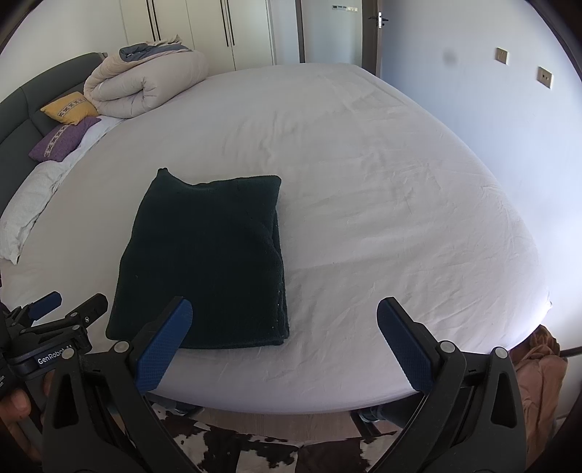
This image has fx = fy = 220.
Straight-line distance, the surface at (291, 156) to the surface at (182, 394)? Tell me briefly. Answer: Somewhere around 17.0 inches.
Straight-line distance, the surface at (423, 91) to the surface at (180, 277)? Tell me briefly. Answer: Somewhere around 75.8 inches.
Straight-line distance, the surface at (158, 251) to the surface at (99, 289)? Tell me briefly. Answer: Somewhere around 6.0 inches.
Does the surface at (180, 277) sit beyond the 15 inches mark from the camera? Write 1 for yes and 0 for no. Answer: 0
